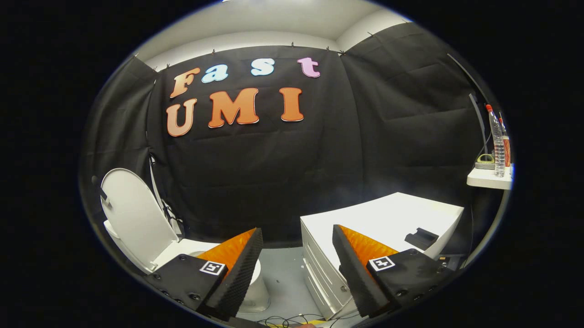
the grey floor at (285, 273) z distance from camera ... 104.6 centimeters
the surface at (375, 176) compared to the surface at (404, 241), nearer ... the surface at (404, 241)
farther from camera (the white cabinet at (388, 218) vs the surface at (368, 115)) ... the surface at (368, 115)
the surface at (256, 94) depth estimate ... 105.0 centimeters
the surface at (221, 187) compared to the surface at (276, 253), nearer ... the surface at (221, 187)
